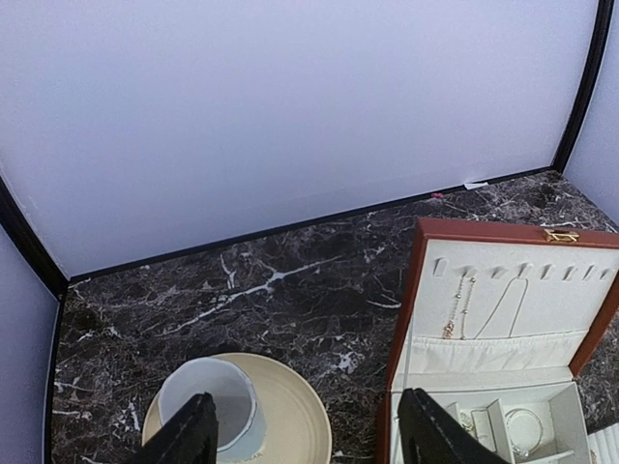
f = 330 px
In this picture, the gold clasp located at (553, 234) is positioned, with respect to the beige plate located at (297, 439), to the right.
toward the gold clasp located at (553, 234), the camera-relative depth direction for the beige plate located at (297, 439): closer
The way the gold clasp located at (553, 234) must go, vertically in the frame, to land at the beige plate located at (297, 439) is down.
